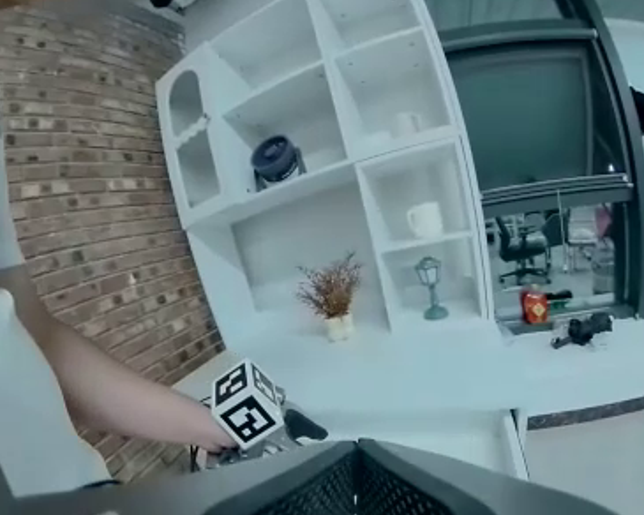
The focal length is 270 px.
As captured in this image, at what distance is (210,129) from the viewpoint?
89.0 centimetres

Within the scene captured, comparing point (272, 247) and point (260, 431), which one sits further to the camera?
point (272, 247)

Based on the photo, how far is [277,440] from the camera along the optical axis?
30.0 centimetres

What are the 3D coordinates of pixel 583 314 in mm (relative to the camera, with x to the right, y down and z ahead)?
(1329, 230, 964)

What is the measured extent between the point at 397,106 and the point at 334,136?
24.9 cm

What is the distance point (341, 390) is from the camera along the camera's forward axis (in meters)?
0.533

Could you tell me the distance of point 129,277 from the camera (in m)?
0.885

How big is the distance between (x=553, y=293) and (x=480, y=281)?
38.20 inches

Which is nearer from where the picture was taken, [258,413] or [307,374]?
[258,413]

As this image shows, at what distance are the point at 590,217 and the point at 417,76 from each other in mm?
1159

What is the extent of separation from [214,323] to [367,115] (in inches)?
41.92

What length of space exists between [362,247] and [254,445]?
32.46 inches

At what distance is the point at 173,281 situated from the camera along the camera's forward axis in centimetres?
104.9

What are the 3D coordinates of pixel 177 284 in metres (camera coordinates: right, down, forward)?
(-0.602, 0.095, 1.061)

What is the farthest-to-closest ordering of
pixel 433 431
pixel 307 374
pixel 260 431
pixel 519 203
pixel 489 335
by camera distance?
pixel 519 203
pixel 307 374
pixel 489 335
pixel 433 431
pixel 260 431

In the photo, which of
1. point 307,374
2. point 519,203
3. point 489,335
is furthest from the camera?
point 519,203

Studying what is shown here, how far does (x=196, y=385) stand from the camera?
0.752 m

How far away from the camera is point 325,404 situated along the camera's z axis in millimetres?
497

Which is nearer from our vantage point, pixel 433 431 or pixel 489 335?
pixel 433 431

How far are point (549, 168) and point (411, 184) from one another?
30.65 inches

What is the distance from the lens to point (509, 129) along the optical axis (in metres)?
1.084

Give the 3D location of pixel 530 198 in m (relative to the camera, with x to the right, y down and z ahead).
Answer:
(0.947, -0.320, 1.037)

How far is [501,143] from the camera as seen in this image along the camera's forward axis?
110.6 centimetres
